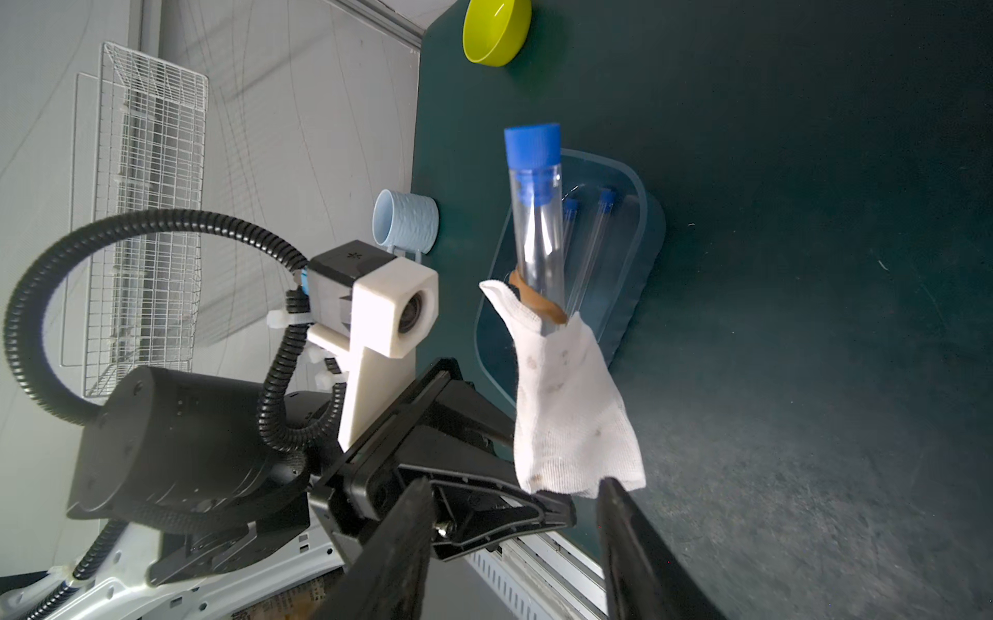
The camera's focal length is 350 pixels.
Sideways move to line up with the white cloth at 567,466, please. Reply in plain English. Approximately 0.7 inches to the right.
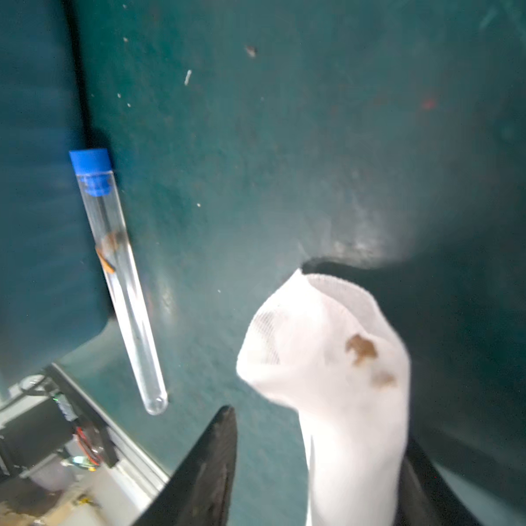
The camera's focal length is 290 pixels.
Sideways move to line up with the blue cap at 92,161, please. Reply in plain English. Approximately 4.1 inches to the left.
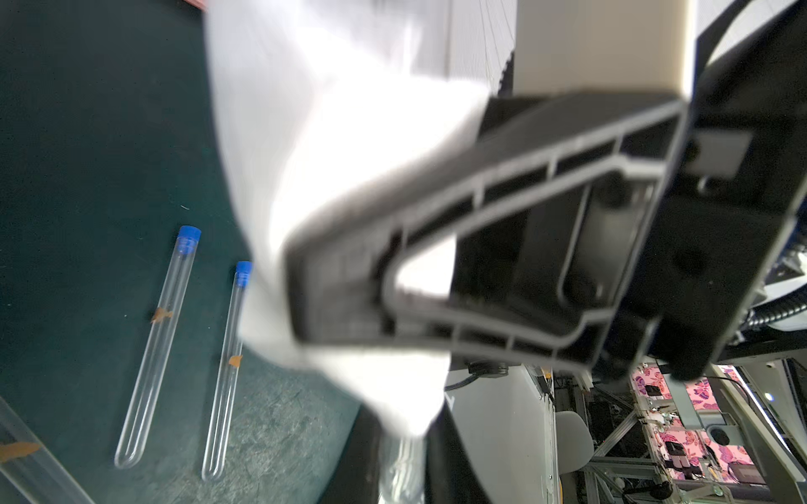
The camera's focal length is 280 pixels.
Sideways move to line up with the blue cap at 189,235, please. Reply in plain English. Approximately 7.0 inches to the left.
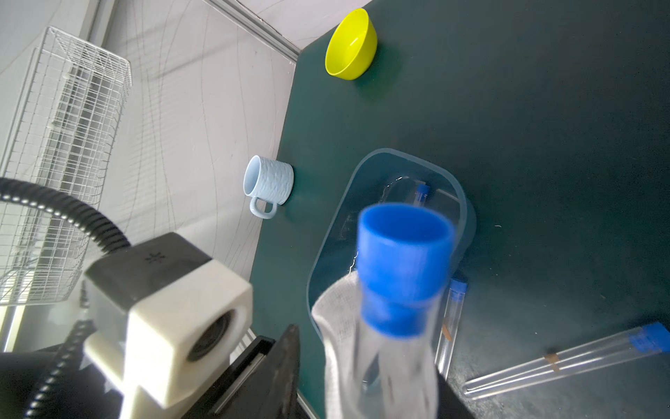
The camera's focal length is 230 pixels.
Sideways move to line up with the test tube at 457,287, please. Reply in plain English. Approximately 4.7 inches to the right.
